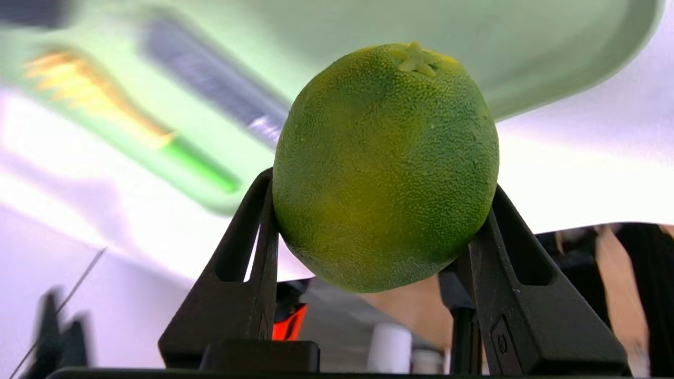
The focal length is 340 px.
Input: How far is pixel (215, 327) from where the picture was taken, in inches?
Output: 2.9 in
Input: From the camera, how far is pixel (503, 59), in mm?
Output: 177 mm
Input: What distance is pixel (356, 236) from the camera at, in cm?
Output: 9.1 cm
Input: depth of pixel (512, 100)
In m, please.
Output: 0.194 m
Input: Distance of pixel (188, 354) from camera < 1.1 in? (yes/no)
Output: no
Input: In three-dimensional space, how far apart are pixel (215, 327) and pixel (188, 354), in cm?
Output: 0.7 cm
